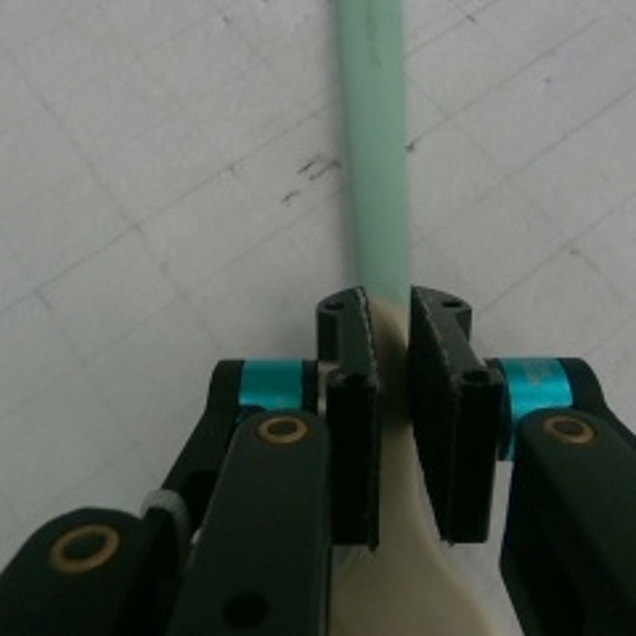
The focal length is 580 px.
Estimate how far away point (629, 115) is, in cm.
13.2
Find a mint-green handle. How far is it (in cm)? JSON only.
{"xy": [377, 147], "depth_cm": 12.9}
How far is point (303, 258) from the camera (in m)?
0.121
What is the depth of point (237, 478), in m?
0.059
